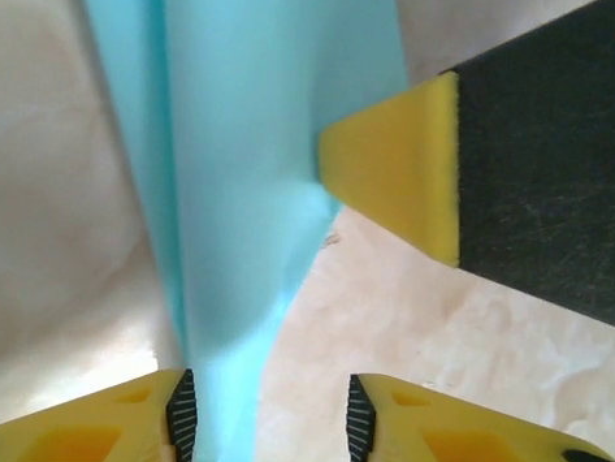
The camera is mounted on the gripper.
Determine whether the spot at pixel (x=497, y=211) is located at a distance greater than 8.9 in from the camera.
Nope.
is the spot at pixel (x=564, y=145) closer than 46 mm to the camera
Nope.
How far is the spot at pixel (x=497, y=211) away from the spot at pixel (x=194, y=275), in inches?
Roughly 2.6 in in a straight line.
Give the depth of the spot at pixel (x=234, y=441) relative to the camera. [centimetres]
13.7 cm or so.
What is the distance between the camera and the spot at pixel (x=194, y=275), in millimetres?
It's 119 mm away.
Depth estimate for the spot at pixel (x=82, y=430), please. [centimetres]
Its depth is about 7.0 cm.
